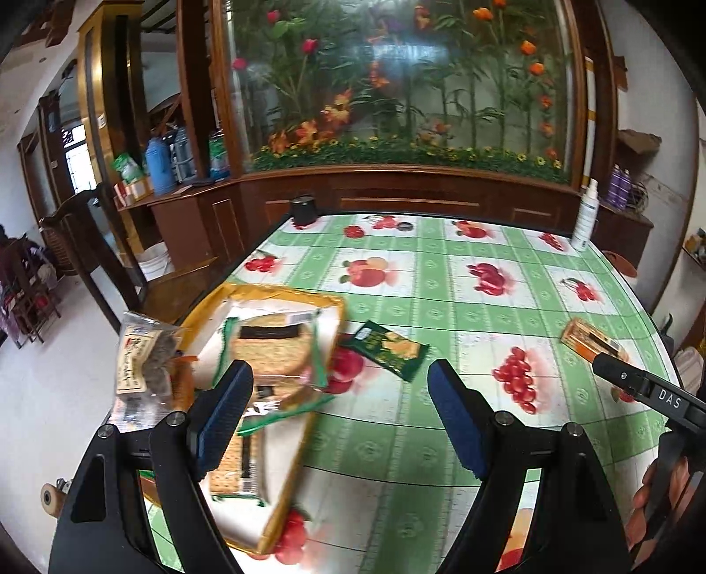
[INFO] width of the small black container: 63 millimeters
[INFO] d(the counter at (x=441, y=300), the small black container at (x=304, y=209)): 372 millimeters
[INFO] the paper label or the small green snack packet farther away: The small green snack packet
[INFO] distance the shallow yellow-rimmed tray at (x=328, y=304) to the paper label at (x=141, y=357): 224 millimeters
